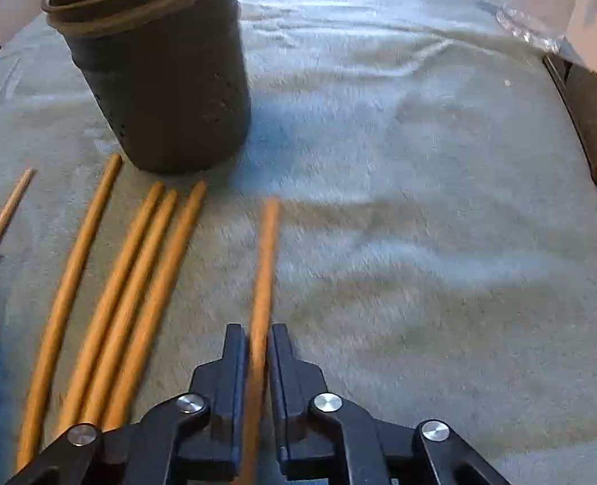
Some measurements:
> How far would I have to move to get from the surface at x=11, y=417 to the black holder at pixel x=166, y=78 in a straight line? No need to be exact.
Just about 0.16m.
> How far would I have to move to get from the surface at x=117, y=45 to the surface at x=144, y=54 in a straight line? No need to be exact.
Just about 0.01m.
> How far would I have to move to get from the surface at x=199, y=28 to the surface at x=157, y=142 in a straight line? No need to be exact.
Just about 0.06m.
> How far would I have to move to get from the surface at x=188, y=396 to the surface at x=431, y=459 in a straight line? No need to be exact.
Just about 0.06m.
